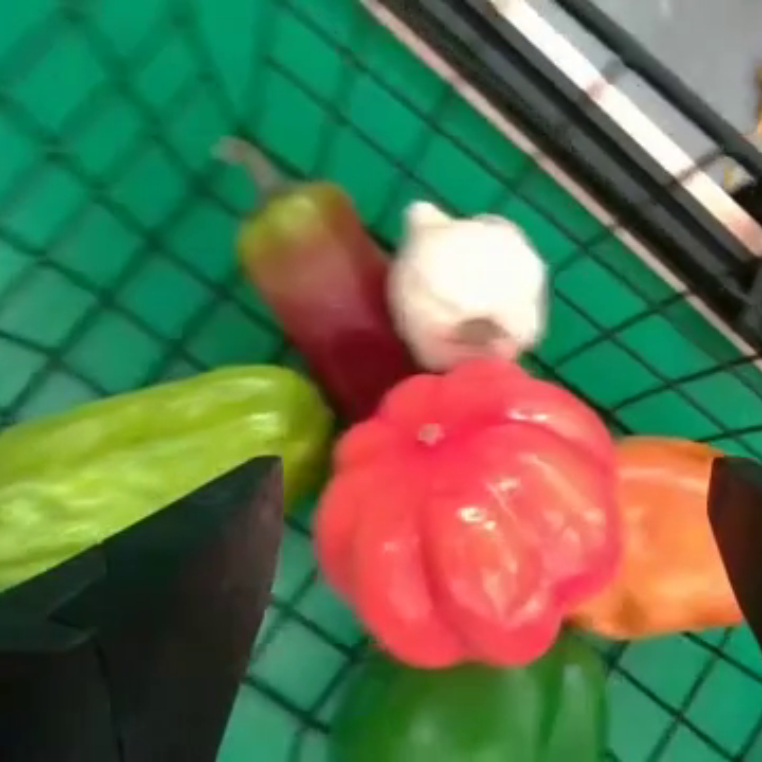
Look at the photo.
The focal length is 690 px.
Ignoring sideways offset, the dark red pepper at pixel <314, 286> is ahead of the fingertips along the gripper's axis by 11 centimeters.
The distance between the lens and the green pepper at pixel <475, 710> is 19 centimeters.
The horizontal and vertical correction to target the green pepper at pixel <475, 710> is 0 centimeters to the left and 10 centimeters down.
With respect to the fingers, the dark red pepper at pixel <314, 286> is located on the left.
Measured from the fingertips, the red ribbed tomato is 4 centimeters away.
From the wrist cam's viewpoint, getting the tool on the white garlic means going up.
